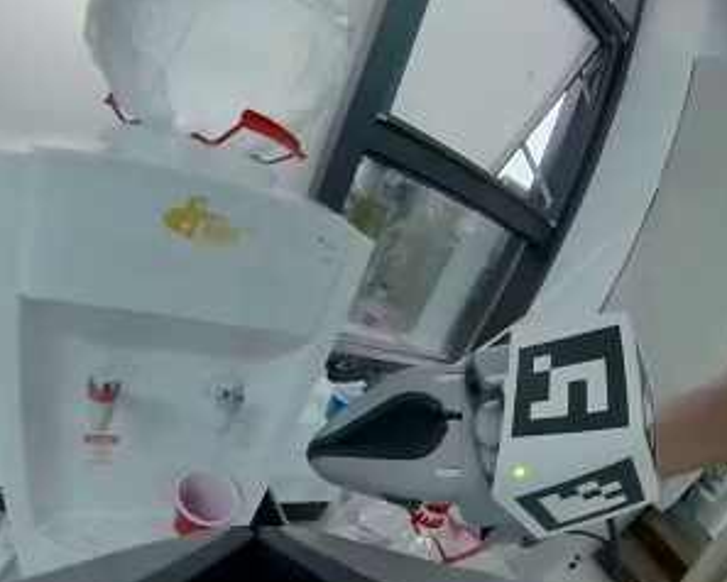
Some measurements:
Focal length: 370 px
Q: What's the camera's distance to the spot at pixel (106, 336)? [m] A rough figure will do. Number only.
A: 0.25
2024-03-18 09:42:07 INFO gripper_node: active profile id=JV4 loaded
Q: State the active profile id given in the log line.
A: The active profile id is JV4.
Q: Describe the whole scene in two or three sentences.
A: A white water dispenser with a yellow logo stands on the left, with a cup on its drip tray. To the right there is a dark-framed window and a grey device carrying a white block with black-and-white square markers. Part of a person's arm is visible at the right edge.
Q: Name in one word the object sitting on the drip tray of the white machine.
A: Cup
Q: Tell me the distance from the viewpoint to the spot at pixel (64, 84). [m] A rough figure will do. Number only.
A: 0.59
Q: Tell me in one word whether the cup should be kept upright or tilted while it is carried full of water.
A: Upright
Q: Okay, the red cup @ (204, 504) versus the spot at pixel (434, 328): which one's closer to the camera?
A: red cup @ (204, 504)
